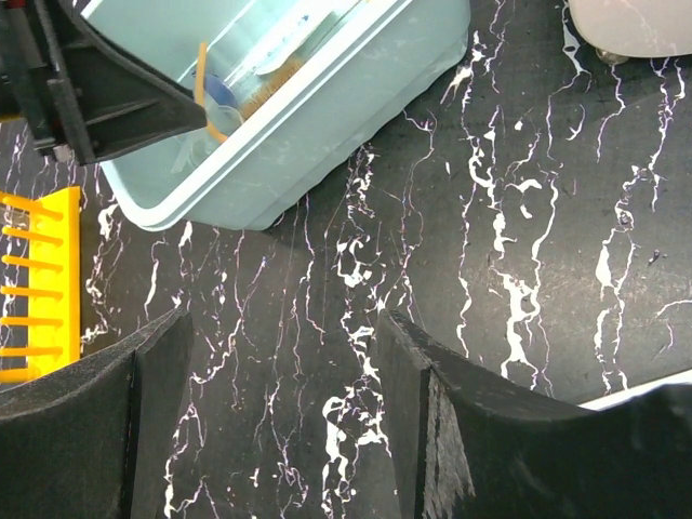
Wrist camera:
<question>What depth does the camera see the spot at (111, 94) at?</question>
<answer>259 mm</answer>
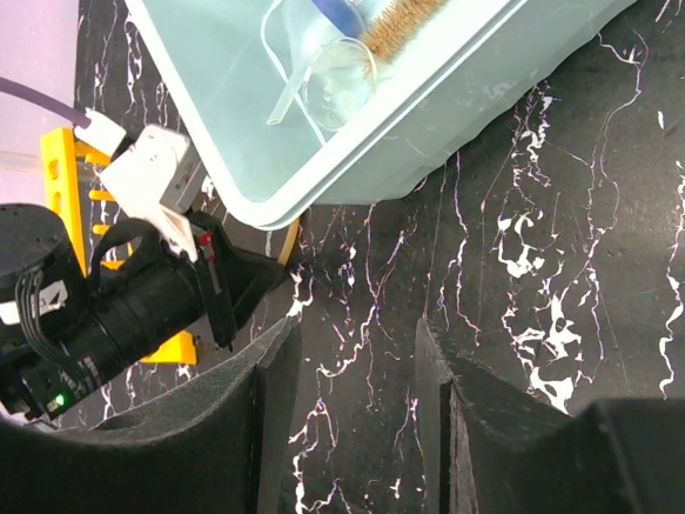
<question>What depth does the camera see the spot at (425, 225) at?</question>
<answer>368 mm</answer>
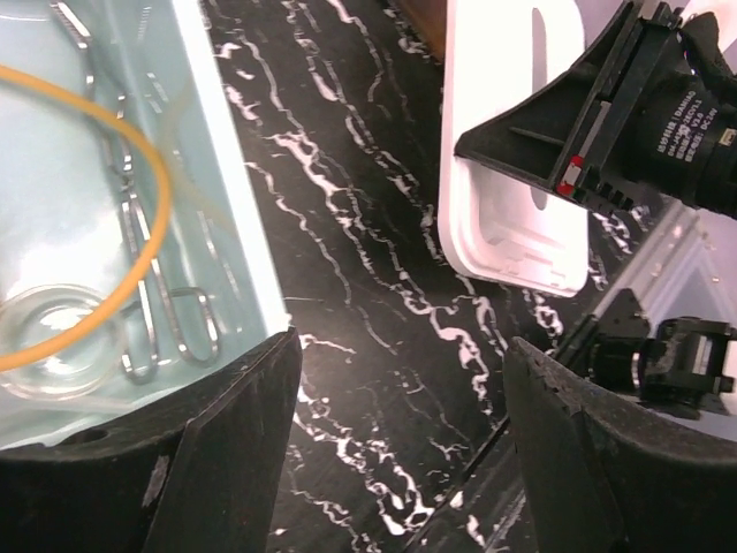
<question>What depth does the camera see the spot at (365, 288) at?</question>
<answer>413 mm</answer>
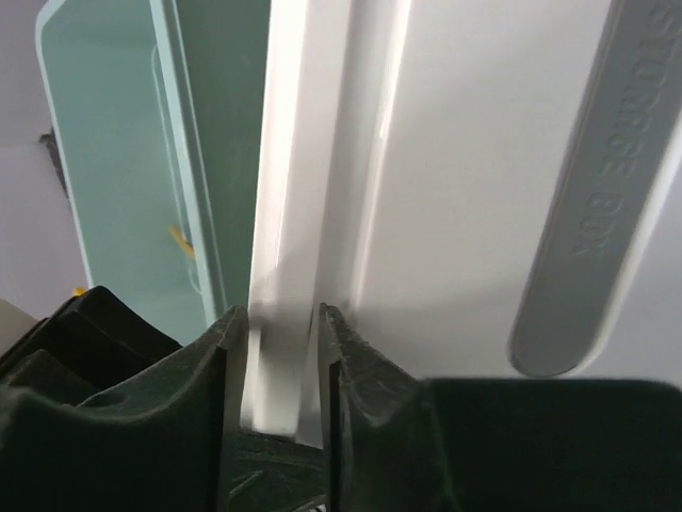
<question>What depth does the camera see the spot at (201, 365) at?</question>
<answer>89 mm</answer>
